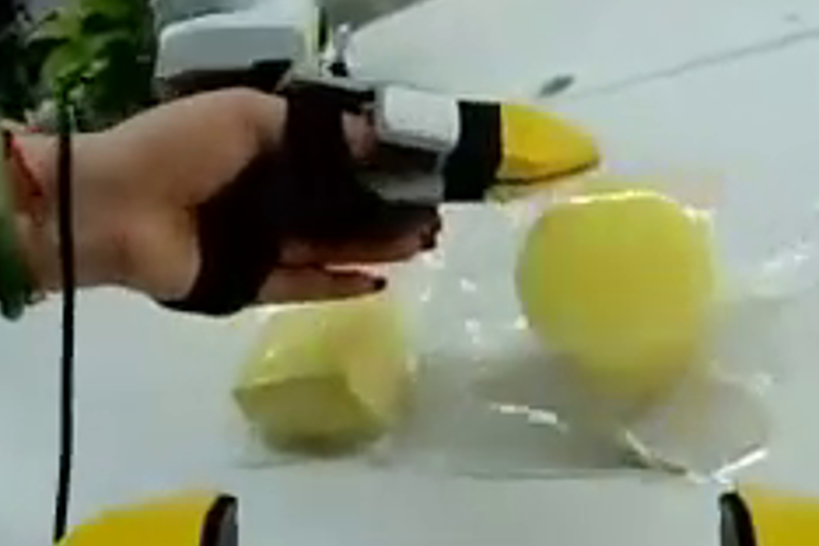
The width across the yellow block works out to 8.0cm.
